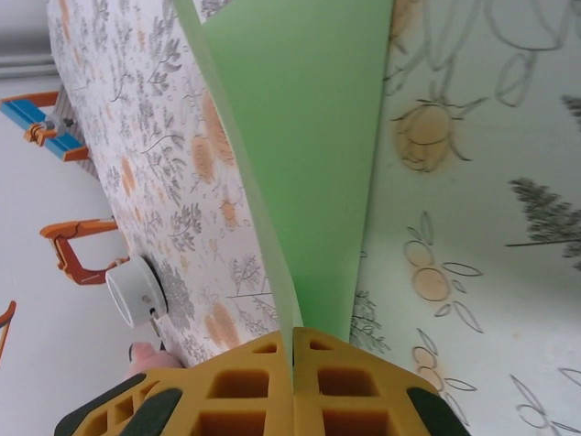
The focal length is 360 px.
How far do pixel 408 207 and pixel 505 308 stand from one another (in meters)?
0.037

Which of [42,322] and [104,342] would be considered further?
[104,342]

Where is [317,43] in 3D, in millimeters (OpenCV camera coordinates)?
(8, -53, 110)

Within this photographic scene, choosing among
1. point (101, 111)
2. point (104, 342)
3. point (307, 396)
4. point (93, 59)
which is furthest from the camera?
point (104, 342)

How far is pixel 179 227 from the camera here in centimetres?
30.6

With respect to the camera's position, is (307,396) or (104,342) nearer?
(307,396)

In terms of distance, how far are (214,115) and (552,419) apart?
179mm

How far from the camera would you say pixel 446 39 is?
8.3 cm

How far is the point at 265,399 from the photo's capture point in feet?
0.202

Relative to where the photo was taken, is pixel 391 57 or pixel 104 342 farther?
pixel 104 342

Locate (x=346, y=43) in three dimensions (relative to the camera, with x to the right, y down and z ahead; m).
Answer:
(0.016, -0.050, 0.103)

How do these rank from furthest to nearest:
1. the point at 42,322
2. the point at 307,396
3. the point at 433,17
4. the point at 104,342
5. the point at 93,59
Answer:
the point at 104,342, the point at 42,322, the point at 93,59, the point at 433,17, the point at 307,396

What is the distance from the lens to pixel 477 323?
0.329 ft

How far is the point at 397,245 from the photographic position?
116 mm

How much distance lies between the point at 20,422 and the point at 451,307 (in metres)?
0.694

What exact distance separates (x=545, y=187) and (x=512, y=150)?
0.034ft

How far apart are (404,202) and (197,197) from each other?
0.172 meters

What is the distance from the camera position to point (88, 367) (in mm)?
601

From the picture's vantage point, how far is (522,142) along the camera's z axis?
7.7 centimetres

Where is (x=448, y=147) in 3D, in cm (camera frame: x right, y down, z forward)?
(4.0, -1.8, 9.1)

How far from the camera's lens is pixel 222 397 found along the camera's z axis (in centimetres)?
7.3

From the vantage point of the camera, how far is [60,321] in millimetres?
593

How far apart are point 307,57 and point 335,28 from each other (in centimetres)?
1.3
